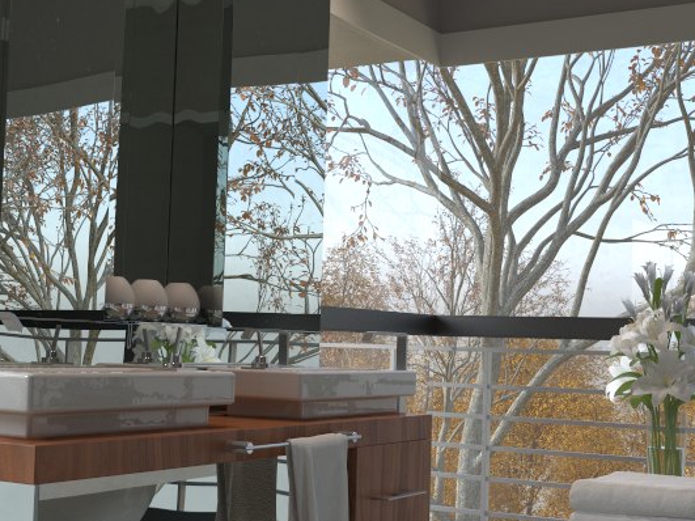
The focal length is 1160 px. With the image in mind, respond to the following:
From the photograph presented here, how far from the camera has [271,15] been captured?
157 inches

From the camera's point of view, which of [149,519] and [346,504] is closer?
[149,519]

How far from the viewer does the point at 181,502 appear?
9.58 feet

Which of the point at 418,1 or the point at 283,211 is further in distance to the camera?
the point at 418,1

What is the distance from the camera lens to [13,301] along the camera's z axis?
9.76 feet

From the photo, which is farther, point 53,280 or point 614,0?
point 614,0

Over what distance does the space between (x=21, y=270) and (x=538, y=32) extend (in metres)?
2.73

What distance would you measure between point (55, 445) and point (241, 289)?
1.40 metres

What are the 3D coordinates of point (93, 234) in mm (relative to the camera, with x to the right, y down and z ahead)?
(-706, -71, 3230)

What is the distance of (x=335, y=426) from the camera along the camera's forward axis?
3467 millimetres

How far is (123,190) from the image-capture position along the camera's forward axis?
3.69m

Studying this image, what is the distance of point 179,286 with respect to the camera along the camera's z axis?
368 centimetres

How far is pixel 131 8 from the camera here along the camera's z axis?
12.2 ft

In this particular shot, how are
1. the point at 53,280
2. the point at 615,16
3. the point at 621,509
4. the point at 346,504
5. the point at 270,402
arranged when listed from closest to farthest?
the point at 621,509
the point at 53,280
the point at 346,504
the point at 270,402
the point at 615,16

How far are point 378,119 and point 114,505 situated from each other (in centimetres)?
459

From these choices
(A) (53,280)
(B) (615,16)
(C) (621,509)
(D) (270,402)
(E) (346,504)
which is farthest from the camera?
(B) (615,16)

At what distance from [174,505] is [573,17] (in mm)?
2910

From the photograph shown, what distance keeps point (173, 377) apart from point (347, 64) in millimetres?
7174

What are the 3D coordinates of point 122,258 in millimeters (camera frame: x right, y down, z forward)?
(-713, -6, 3678)

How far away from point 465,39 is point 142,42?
71.1 inches

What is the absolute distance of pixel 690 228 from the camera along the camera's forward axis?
6.60 meters

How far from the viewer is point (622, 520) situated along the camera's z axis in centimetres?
269

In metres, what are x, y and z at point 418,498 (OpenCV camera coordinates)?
(0.24, 0.80, 3.92)
